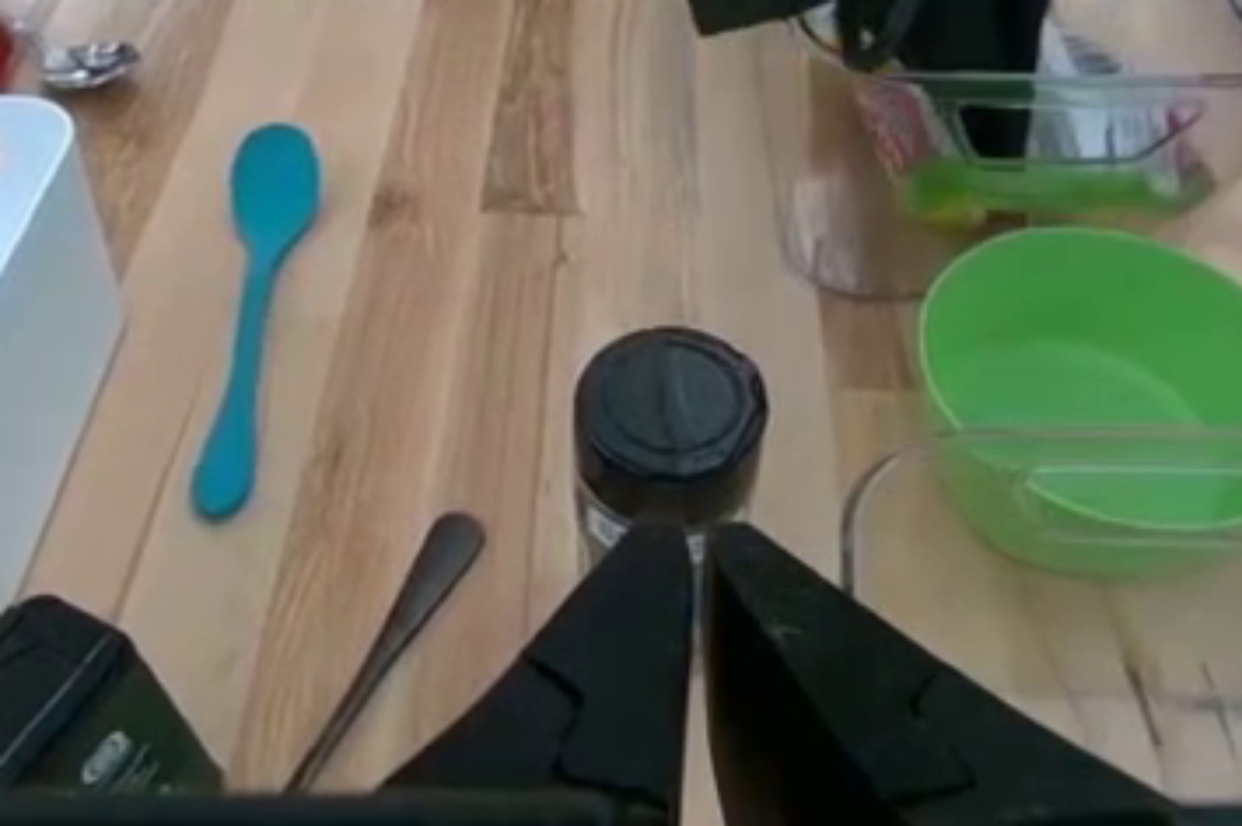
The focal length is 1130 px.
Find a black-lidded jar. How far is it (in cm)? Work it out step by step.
Position in the image: (673, 400)
Edge pixels: (575, 447), (760, 441)
Span in the image = √((760 − 575)² + (447 − 441)²) = 185 px
Actual span ≈ 4.1 cm
Distance = focal length × actual span ÷ span in the image = 1130 × 4.1 ÷ 185 = 25.0 cm
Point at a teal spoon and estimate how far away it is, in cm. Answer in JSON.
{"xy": [278, 162], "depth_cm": 45.5}
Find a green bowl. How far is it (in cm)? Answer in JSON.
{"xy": [1086, 330], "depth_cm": 39.6}
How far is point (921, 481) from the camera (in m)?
0.372
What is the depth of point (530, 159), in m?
0.477
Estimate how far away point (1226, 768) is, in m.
0.310
